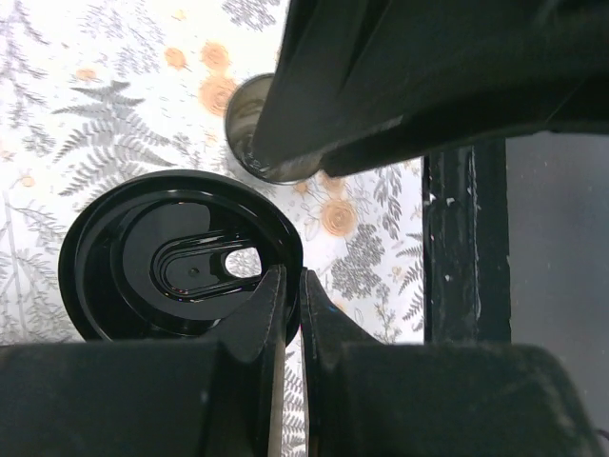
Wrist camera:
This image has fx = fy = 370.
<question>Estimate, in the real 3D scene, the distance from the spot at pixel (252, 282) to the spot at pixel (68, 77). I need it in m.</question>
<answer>Around 0.300 metres, point to point.</answer>
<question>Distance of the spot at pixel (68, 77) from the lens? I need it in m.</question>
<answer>Close to 0.329 metres.</answer>
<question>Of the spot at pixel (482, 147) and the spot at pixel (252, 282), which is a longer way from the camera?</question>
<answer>The spot at pixel (482, 147) is the more distant one.</answer>
